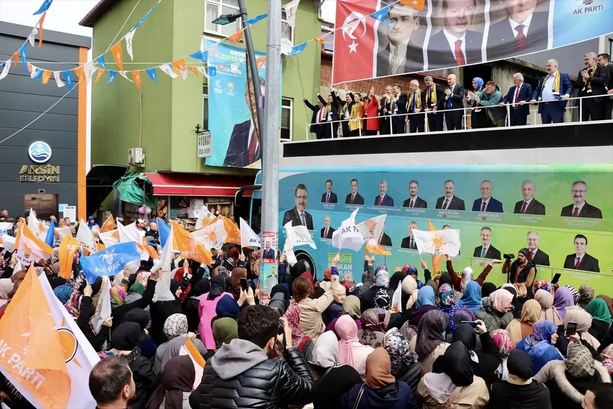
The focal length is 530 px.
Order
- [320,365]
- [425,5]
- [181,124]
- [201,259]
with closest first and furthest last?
[320,365], [201,259], [425,5], [181,124]

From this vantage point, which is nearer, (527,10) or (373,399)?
(373,399)

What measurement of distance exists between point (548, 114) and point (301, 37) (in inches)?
529

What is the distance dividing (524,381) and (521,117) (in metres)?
8.16

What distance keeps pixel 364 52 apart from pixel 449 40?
6.75 feet

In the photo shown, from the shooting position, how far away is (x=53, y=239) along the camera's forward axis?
11.1 m

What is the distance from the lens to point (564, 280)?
28.7 ft

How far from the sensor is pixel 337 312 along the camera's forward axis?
6121 mm

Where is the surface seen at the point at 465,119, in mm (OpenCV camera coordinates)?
(3537, -1897, 11836)

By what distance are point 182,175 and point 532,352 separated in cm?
1720

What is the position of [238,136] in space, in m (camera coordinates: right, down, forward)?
(-2.62, -2.62, 20.42)

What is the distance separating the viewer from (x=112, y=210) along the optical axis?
2267 cm

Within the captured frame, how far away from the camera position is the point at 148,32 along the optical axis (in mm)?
20625

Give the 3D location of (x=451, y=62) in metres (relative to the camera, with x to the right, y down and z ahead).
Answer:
(2.86, -2.80, 10.43)

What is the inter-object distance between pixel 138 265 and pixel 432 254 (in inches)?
190

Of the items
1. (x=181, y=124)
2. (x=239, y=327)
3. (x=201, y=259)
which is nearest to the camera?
(x=239, y=327)

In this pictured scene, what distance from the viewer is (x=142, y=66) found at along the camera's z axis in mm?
21188

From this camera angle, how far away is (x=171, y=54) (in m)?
19.1

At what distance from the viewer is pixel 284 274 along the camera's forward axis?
32.8 ft

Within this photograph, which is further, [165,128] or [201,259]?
[165,128]

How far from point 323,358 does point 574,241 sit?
6.17 m

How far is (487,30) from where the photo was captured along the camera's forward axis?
33.0ft

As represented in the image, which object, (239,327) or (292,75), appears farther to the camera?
(292,75)
